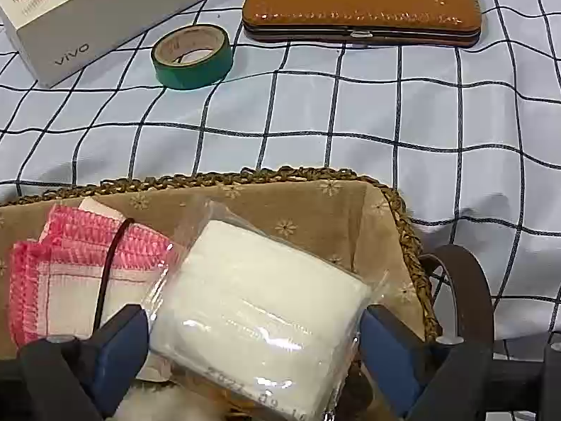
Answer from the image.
- Pick the brown wallet as your reference: is the green tape roll to the left or to the right in the frame? Answer in JSON.
- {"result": "left"}
- Is the green tape roll too wide to be grasped by fingers that can open only to 9 centimeters? Answer in JSON.
- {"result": false}
